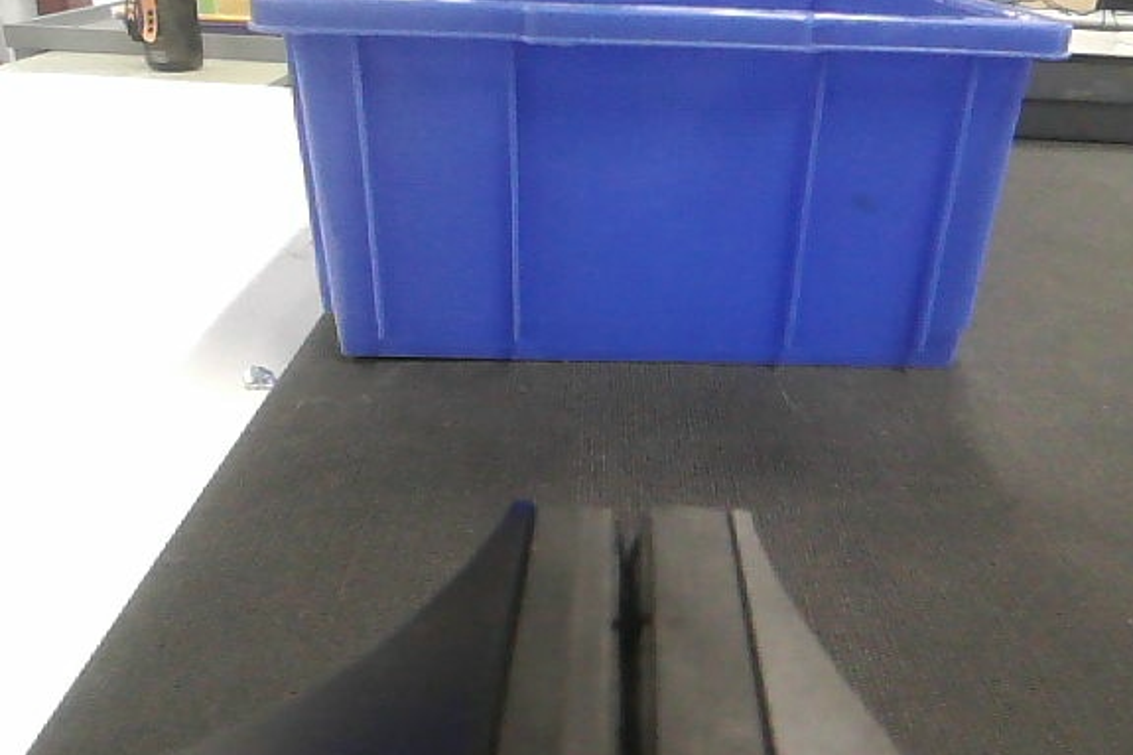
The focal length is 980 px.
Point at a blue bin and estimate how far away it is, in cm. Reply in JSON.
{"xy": [651, 172], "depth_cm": 44.5}
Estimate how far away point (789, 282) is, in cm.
47.4
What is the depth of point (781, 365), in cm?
49.6
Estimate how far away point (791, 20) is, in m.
0.409
